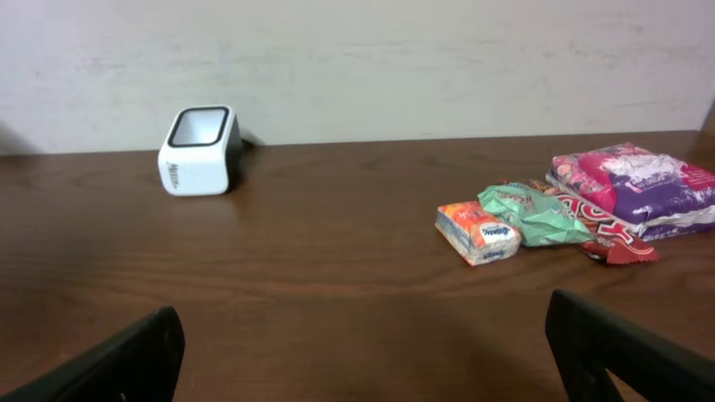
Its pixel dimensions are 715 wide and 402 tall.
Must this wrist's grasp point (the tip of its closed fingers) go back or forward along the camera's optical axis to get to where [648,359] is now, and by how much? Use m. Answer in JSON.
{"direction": "back", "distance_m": 0.032}

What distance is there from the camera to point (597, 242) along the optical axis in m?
0.340

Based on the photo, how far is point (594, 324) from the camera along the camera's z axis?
0.248 ft

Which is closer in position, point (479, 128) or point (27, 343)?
point (27, 343)

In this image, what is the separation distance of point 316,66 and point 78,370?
53.7 cm

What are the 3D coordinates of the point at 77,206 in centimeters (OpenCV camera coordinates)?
(-36.4, 0.9, 47.3)

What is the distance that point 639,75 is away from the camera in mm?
546

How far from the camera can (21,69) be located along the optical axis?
559mm

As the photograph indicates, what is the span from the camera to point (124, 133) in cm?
60.8

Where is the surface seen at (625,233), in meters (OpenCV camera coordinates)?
(0.250, 0.032, 0.332)

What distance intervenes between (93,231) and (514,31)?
612mm

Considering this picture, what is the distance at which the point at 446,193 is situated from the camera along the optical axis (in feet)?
1.508

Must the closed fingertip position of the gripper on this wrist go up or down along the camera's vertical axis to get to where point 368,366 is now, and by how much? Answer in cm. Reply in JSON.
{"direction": "down", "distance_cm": 8.7}

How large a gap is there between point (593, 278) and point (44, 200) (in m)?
0.667

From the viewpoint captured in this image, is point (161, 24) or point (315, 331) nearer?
point (315, 331)

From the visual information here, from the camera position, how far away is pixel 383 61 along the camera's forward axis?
542mm

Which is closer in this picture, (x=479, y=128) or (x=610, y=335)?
(x=610, y=335)

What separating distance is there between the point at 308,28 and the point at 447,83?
0.730 ft

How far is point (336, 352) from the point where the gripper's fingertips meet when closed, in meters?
0.196

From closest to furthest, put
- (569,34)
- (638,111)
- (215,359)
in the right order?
(215,359)
(569,34)
(638,111)

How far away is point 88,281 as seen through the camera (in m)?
0.350

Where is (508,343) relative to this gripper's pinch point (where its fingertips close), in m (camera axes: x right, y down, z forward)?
(0.117, 0.074, 0.178)

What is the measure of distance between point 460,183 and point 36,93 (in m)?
0.676

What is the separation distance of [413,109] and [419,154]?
0.077m

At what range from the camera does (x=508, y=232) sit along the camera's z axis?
343 millimetres

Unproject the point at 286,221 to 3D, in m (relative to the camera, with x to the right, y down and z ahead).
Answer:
(-0.079, 0.026, 0.422)

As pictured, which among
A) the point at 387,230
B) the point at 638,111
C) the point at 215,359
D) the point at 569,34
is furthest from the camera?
the point at 638,111
